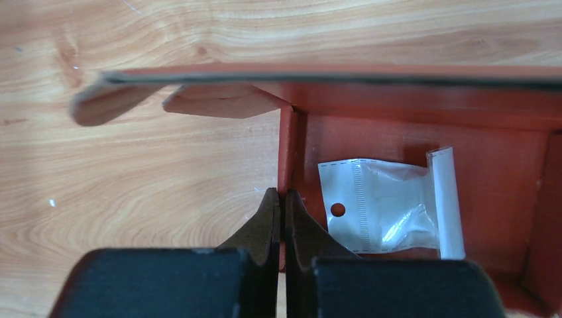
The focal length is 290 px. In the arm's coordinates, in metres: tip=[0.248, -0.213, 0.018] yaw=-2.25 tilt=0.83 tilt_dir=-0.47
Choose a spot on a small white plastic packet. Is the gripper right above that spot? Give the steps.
Small white plastic packet: at (393, 199)
Where the gripper would land: (287, 191)
Gap right in the image ≈ 0.055 m
Gap up in the image ≈ 0.001 m
Image right, in the arm's axes = (cos(yaw), sin(yaw)) = (cos(-2.25), sin(-2.25)) = (-0.628, -0.778)
Image up, in the arm's axes = (-sin(yaw), cos(yaw)) = (0.778, -0.628)
Move = gap right * image right + gap up * image up = 0.055 * (-0.628, -0.778) + 0.001 * (0.778, -0.628) = (-0.034, -0.043) m
Target = tip + move = (0.248, -0.213) + (-0.034, -0.043) = (0.214, -0.256) m
Length of the move = sqrt((-0.034)^2 + (-0.043)^2) = 0.055 m
Lined up (within 0.02 m)? 0.055 >= 0.02, so no
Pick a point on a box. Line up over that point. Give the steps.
Box: at (377, 112)
Where the gripper would land: (287, 191)
Gap right in the image ≈ 0.046 m
Gap up in the image ≈ 0.043 m
Image right, in the arm's axes = (cos(yaw), sin(yaw)) = (cos(-2.25), sin(-2.25)) = (-0.628, -0.778)
Image up, in the arm's axes = (-sin(yaw), cos(yaw)) = (0.778, -0.628)
Move = gap right * image right + gap up * image up = 0.046 * (-0.628, -0.778) + 0.043 * (0.778, -0.628) = (0.005, -0.063) m
Target = tip + move = (0.248, -0.213) + (0.005, -0.063) = (0.253, -0.276) m
Length of the move = sqrt(0.005^2 + (-0.063)^2) = 0.063 m
Lined up already (within 0.02 m)? 0.063 >= 0.02, so no
